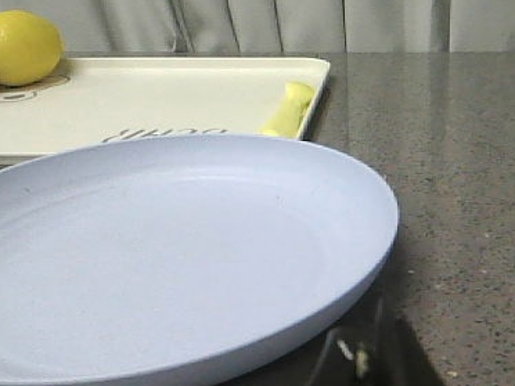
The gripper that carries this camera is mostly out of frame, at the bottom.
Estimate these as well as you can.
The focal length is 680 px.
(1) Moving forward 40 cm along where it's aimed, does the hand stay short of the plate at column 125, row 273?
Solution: No
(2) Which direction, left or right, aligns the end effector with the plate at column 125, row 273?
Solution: Left
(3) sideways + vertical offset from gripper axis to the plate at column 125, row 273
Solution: Left by 11.3 cm, down by 7.6 cm
